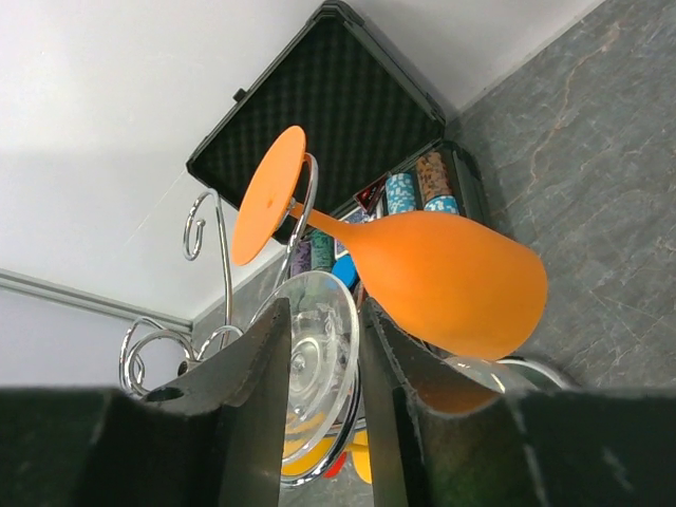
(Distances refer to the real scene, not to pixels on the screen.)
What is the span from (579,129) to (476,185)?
121 millimetres

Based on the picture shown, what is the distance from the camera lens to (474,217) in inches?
19.82

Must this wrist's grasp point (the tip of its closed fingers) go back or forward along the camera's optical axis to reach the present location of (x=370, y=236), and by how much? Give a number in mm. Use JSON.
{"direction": "forward", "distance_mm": 100}

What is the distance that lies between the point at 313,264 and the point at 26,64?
1.488ft

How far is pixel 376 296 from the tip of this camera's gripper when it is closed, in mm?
107

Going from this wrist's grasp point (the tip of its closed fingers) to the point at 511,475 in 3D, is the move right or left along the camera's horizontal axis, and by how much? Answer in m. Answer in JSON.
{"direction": "right", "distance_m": 0.018}

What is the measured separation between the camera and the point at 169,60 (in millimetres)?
580

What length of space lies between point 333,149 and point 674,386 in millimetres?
444

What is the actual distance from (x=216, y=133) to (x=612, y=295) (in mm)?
505

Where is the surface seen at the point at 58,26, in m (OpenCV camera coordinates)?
(-0.333, -0.270, 0.534)

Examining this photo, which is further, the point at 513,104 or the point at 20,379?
the point at 20,379

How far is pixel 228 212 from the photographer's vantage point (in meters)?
0.812

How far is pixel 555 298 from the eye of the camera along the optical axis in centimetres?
44.9

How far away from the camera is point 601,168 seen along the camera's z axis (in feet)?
1.505

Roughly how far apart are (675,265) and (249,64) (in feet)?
1.695

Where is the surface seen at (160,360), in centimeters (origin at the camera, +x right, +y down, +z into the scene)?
(-41.8, 25.1, 106.0)

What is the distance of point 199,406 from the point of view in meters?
0.066

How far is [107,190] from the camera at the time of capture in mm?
752

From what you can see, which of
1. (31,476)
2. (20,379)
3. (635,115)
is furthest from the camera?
(20,379)

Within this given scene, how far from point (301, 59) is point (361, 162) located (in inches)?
6.15

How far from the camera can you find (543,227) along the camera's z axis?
19.11 inches

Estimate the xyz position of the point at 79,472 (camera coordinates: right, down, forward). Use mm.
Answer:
(-18, 15, 30)

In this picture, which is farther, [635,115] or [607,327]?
[635,115]

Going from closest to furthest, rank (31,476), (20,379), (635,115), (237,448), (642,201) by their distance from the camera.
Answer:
(31,476)
(237,448)
(642,201)
(635,115)
(20,379)

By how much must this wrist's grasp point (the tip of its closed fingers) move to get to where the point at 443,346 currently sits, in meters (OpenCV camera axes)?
(0.065, 0.037, 0.117)

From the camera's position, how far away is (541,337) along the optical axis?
0.446 m

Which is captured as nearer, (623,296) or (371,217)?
(623,296)
